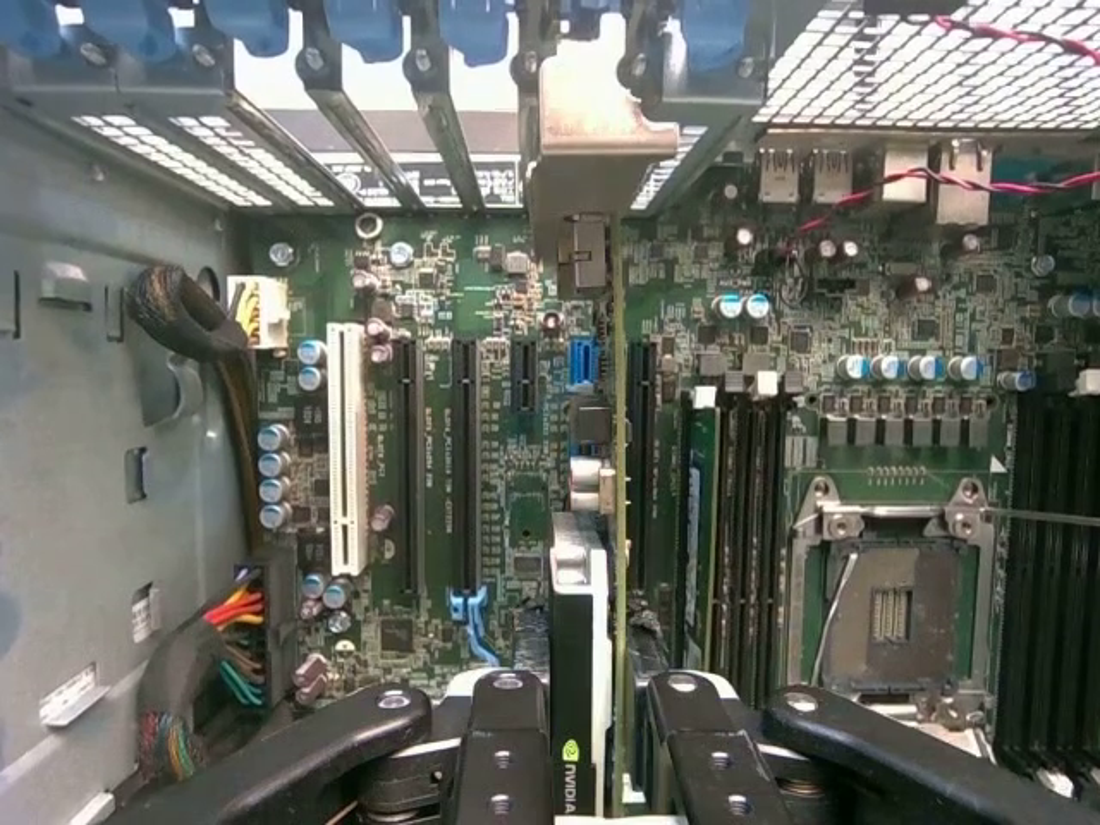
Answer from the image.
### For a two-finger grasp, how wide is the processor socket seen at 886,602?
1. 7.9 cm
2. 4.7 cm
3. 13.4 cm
1

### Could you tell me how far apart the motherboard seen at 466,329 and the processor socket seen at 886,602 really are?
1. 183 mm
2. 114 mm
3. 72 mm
1

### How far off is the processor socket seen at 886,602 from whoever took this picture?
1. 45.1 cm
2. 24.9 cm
2

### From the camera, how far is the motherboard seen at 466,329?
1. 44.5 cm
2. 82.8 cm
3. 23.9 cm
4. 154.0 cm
3

